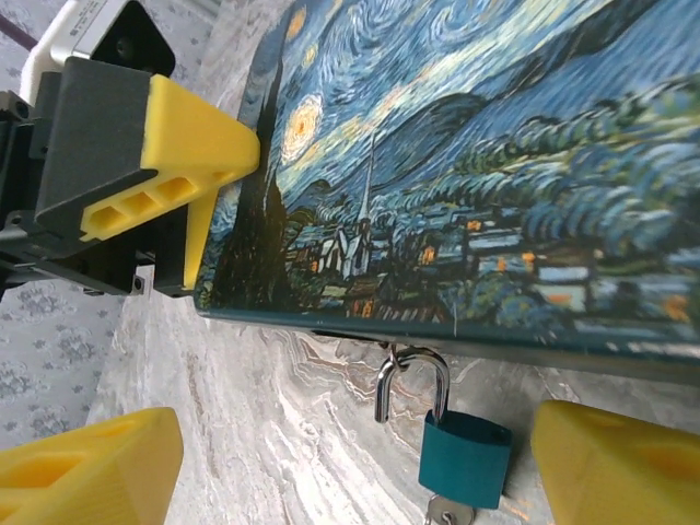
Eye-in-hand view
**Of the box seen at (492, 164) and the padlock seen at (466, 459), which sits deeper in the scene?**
the padlock

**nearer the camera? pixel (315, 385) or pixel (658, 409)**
pixel (658, 409)

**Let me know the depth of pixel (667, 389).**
roughly 4.1 in

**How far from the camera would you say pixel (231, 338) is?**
roughly 11.9 in

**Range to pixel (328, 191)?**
roughly 4.3 in

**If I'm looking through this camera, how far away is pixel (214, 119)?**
roughly 5.6 in

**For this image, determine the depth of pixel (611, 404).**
roughly 4.5 in

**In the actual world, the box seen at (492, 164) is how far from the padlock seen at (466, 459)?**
roughly 3.3 in

